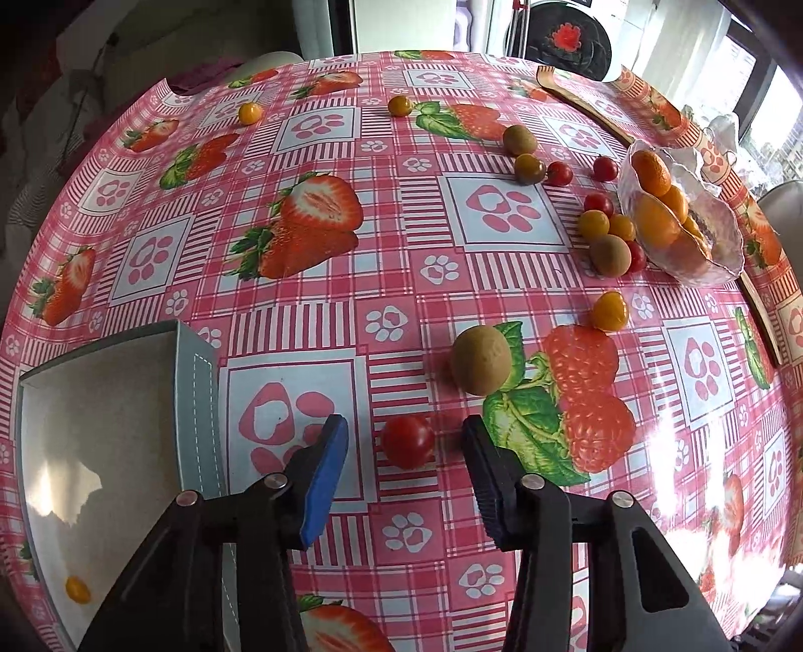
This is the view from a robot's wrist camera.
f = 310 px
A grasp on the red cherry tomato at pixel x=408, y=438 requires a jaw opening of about 0.02 m.
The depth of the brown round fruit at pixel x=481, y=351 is 0.11 m.
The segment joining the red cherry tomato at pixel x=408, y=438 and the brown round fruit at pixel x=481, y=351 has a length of 0.04 m.
